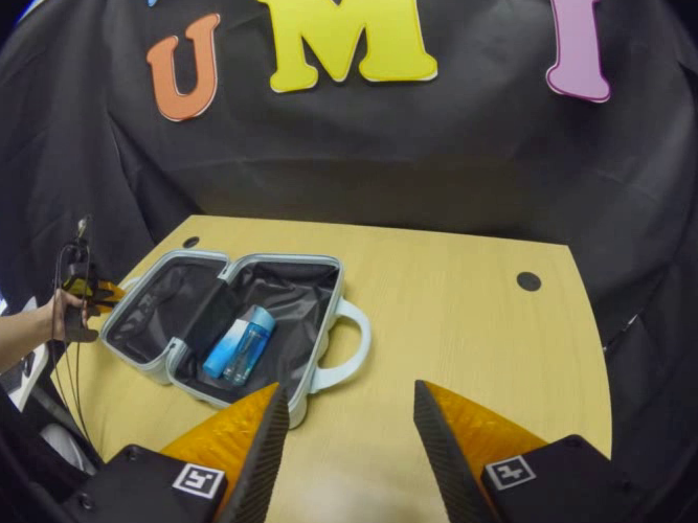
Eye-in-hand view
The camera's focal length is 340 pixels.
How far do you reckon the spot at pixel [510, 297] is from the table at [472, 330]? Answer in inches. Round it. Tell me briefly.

Just about 5 inches.

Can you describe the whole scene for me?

A light wooden table stands in front of a black cloth backdrop decorated with colorful letters. An open case with a dark lining lies on the table with blue items inside, and a person's hand holds a device at the left. Two orange and black gripper fingers reach in from the bottom of the view.

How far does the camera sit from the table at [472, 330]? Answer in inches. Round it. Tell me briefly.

Somewhere near 21 inches.

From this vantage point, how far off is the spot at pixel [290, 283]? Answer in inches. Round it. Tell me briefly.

Estimated at 24 inches.

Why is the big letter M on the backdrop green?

The letter M is actually yellow, not green.

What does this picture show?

It shows a gripper's view of a wooden table with an open case holding blue items, set against a black backdrop with colorful letters.

